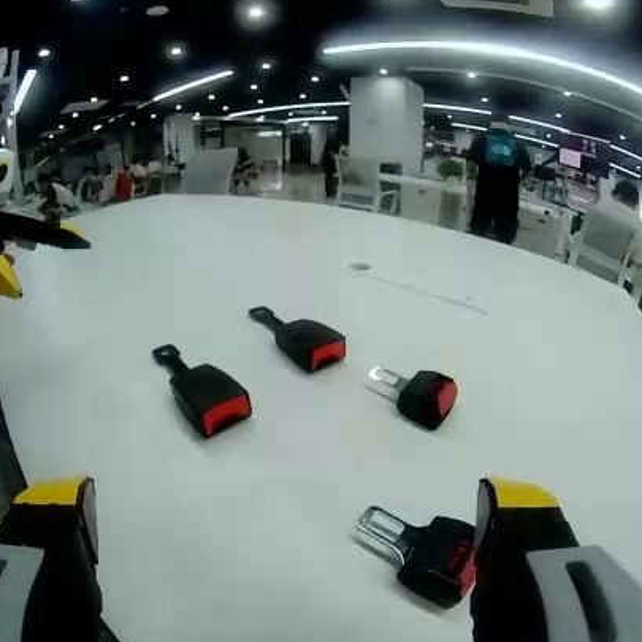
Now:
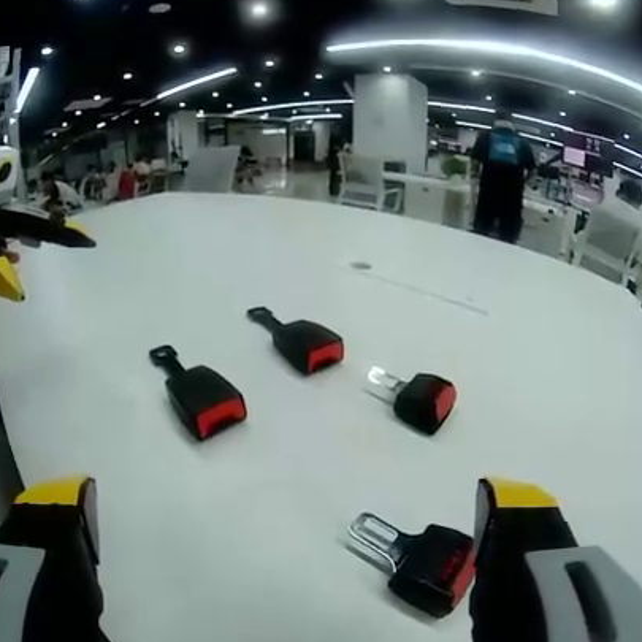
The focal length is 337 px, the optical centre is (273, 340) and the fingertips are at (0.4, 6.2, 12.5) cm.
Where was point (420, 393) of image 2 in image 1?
[422, 390]
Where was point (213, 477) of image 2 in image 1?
[218, 474]
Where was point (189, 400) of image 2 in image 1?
[194, 398]
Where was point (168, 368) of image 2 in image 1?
[172, 367]
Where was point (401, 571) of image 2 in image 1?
[409, 563]
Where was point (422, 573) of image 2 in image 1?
[430, 563]
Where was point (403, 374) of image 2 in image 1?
[405, 372]
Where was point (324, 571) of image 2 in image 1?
[332, 566]
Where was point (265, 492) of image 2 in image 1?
[272, 487]
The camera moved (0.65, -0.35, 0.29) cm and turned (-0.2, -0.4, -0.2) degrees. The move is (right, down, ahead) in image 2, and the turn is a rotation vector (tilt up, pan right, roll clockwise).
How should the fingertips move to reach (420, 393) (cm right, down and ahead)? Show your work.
In image 1: (422, 390)
Lens distortion: small
Without the rotation = (422, 390) rotated by (0.2, 0.4, 0.2) degrees = (425, 389)
Parallax in x = 425 - 420 = 5 px, too small to triangulate
Estimated depth ~ 26.7 cm
Right of the camera ~ 12.6 cm
Down from the camera ~ 4.6 cm
From the fingertips = (right, down, depth) - fingertips = (12.6, 4.6, 26.7) - (0.4, 6.2, 12.5) = (12.2, -1.6, 14.2) cm
Between the fingers? no
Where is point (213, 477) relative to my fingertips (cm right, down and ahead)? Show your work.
In image 1: (218, 474)
Lens distortion: small
Without the rotation = (218, 474) rotated by (0.2, 0.4, 0.2) degrees = (220, 472)
Parallax in x = 220 - 213 = 7 px, too small to triangulate
Estimated depth ~ 23.6 cm
Right of the camera ~ -4.6 cm
Down from the camera ~ 10.4 cm
From the fingertips = (right, down, depth) - fingertips = (-4.6, 10.4, 23.6) - (0.4, 6.2, 12.5) = (-5.0, 4.2, 11.1) cm
Between the fingers? no
